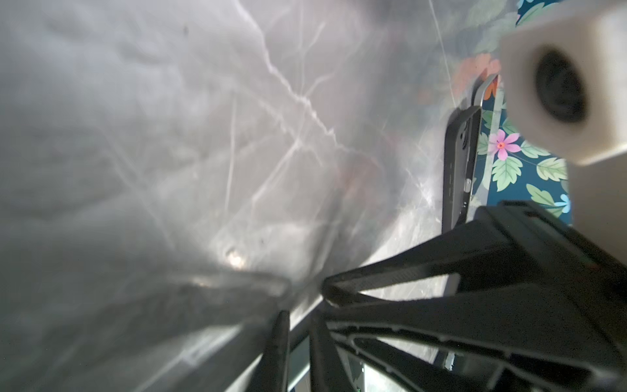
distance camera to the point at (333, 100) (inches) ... 4
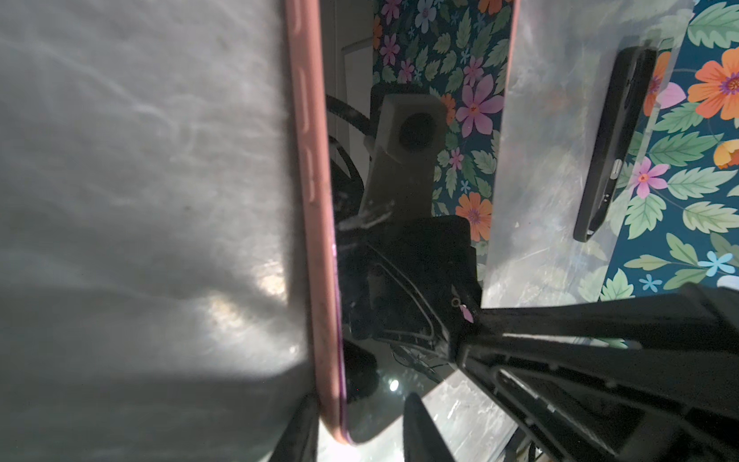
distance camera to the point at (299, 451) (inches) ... 3
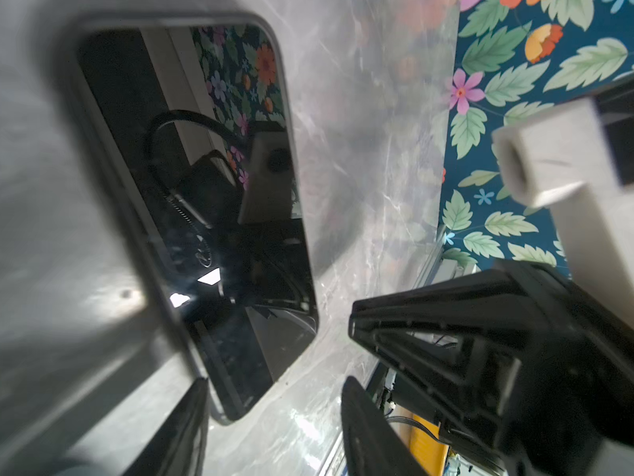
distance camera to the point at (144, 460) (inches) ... 2
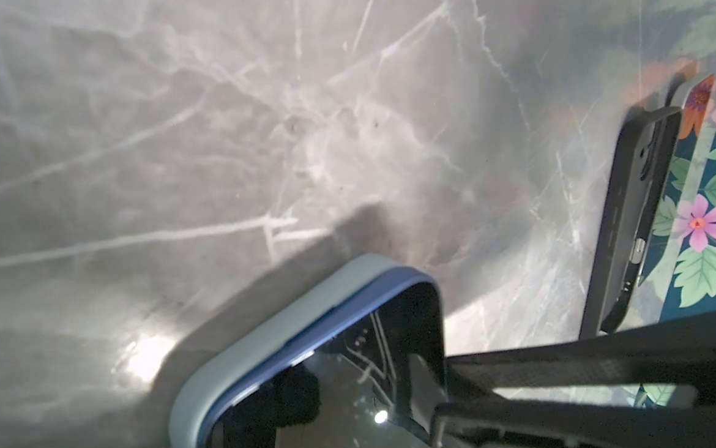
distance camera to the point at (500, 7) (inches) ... 6
